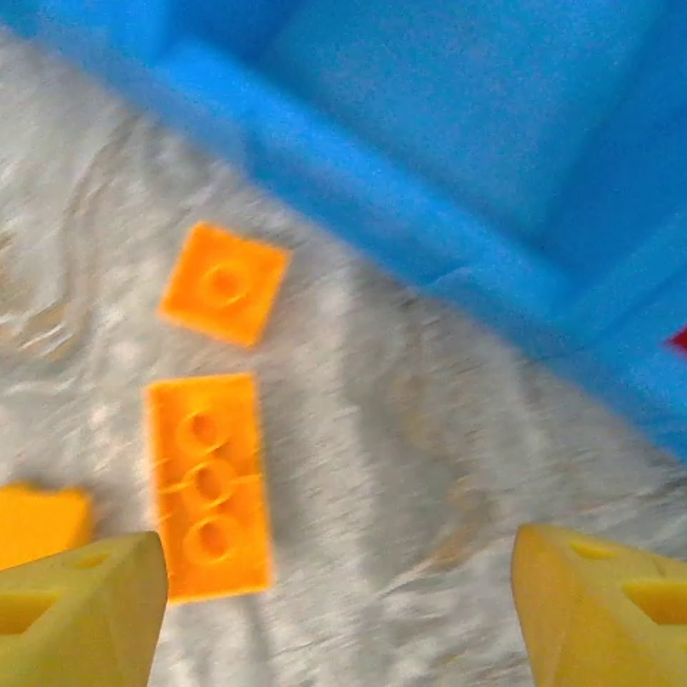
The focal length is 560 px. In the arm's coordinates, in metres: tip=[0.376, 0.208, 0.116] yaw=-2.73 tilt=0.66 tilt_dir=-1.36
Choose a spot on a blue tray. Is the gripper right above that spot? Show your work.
Blue tray: pixel (553, 163)
Where the gripper would land: (293, 508)
Error right in the image ~ 0.103 m
Error up in the image ~ 0.130 m
Image right, in the arm's axes = (cos(yaw), sin(yaw)) = (cos(-2.73), sin(-2.73)) = (-0.916, -0.400)
Image up, in the arm's axes = (-sin(yaw), cos(yaw)) = (0.400, -0.916)
Move = error right * image right + error up * image up = 0.103 * (-0.916, -0.400) + 0.130 * (0.400, -0.916) = (-0.042, -0.160) m
Goal = tip + move = (0.376, 0.208) + (-0.042, -0.160) = (0.334, 0.048) m
Distance to move = sqrt((-0.042)**2 + (-0.160)**2) = 0.165 m
Lined up (within 0.02 m)? 0.165 >= 0.02, so no
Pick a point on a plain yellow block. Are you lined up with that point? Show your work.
Plain yellow block: pixel (15, 523)
Where the gripper would land: (293, 508)
Error right in the image ~ -0.081 m
Error up in the image ~ -0.002 m
Image right, in the arm's axes = (cos(yaw), sin(yaw)) = (cos(-2.73), sin(-2.73)) = (-0.916, -0.400)
Image up, in the arm's axes = (-sin(yaw), cos(yaw)) = (0.400, -0.916)
Move = error right * image right + error up * image up = -0.081 * (-0.916, -0.400) + (-0.002) * (0.400, -0.916) = (0.073, 0.034) m
Goal = tip + move = (0.376, 0.208) + (0.073, 0.034) = (0.449, 0.242) m
Distance to move = sqrt(0.073**2 + 0.034**2) = 0.081 m
Lined up (within 0.02 m)? 0.081 >= 0.02, so no
